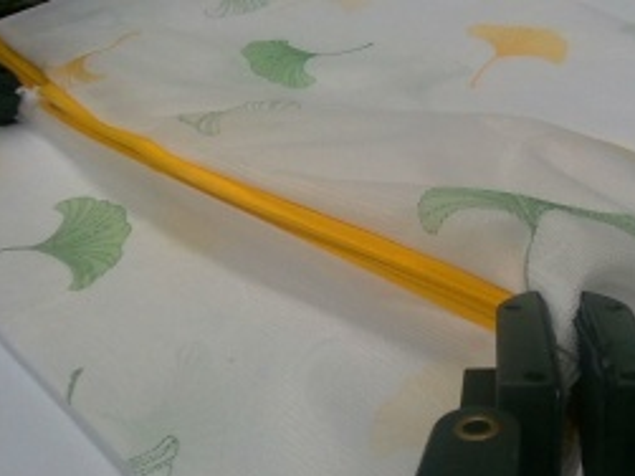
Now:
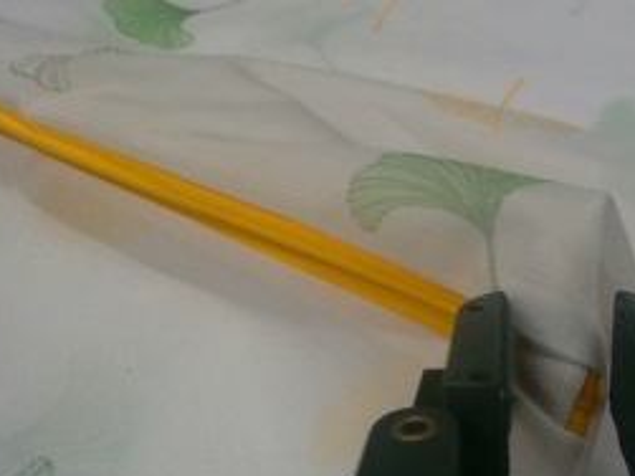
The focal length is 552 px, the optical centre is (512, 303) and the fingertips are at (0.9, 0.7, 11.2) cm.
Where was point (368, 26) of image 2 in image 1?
[465, 83]
